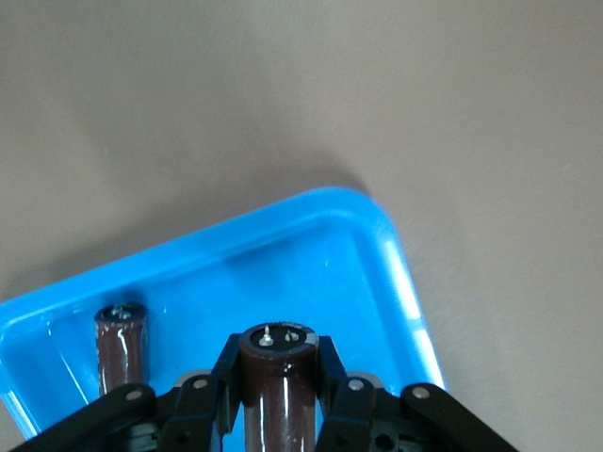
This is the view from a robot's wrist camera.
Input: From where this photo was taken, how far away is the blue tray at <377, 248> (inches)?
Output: 7.6 in
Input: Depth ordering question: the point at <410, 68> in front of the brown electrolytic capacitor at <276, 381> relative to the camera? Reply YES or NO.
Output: NO
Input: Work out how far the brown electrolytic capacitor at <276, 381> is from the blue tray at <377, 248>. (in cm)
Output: 9.4 cm
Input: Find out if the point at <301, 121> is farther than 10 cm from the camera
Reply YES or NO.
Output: YES
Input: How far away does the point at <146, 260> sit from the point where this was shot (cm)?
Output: 20.1 cm
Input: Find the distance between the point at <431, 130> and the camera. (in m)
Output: 0.210 m
